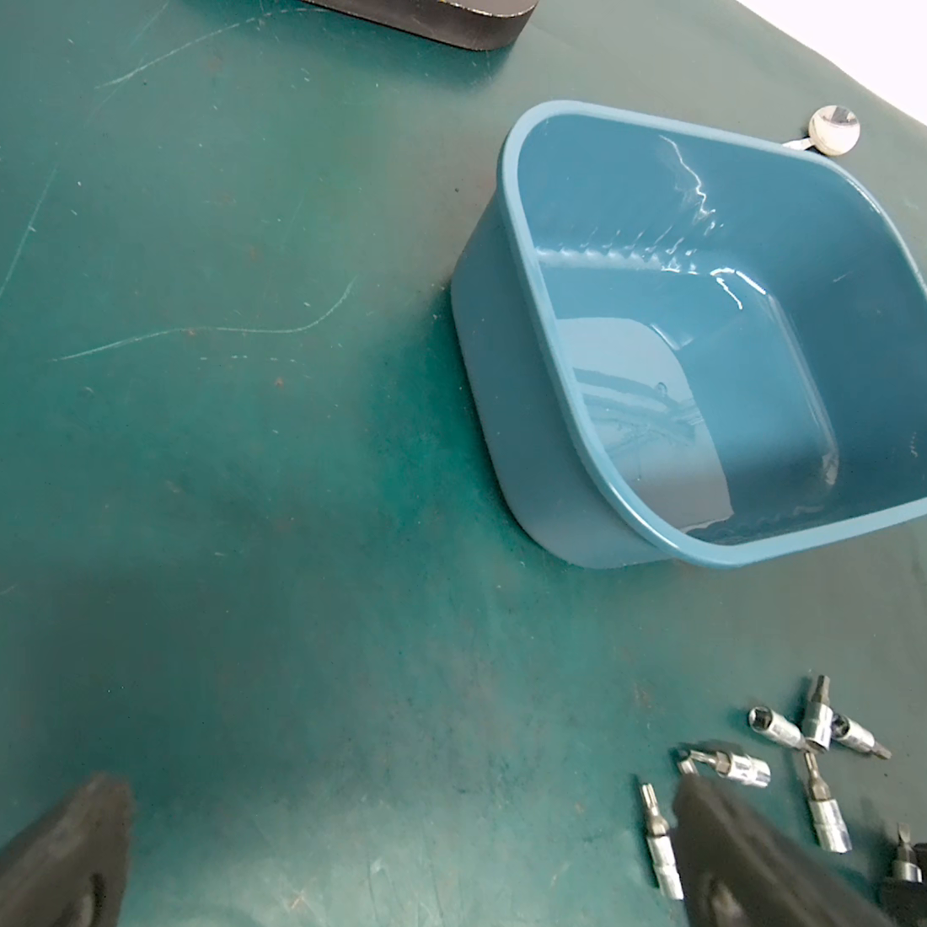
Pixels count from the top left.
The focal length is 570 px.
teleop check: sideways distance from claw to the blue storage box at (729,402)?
Right: 6.3 in.

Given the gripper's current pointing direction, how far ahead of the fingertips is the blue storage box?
Approximately 8.1 in.

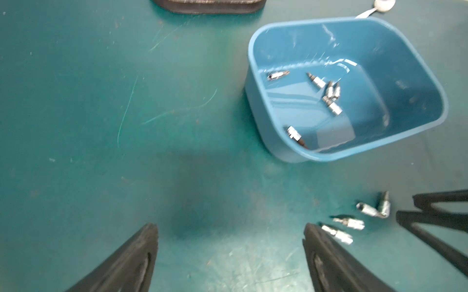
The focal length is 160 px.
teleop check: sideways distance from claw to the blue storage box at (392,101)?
Right: 9.7 in.

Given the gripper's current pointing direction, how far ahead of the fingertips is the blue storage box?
Approximately 7.3 in.

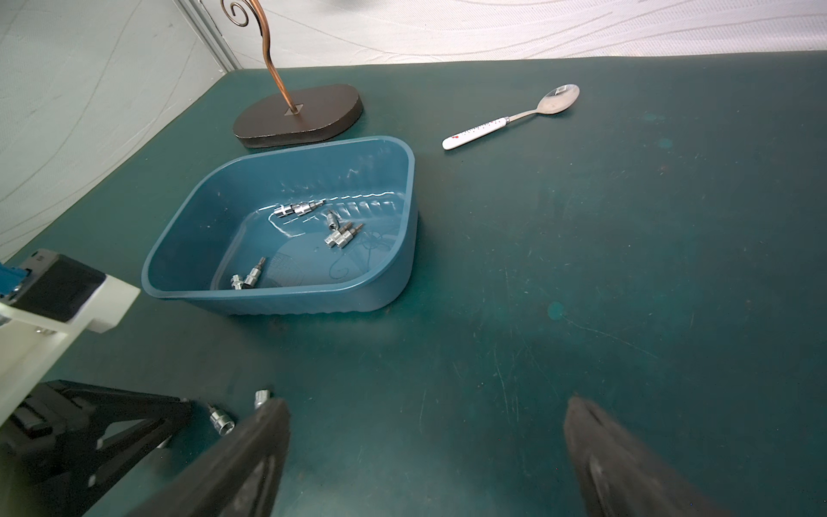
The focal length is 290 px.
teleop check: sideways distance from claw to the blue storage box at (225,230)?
Left: 9.2 in.

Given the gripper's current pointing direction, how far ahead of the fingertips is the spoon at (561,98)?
Approximately 14.4 in.

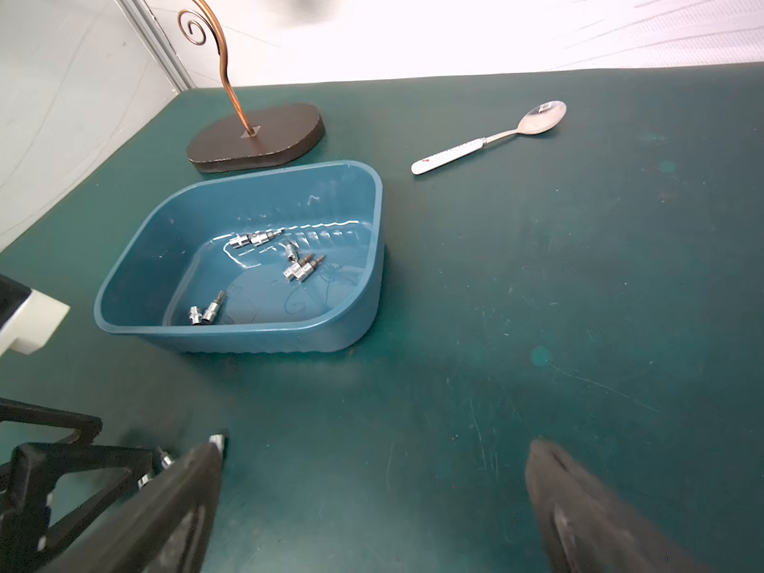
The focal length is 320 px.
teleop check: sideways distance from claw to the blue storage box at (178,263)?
Left: 8.3 in.

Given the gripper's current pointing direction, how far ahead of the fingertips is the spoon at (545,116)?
Approximately 13.9 in.

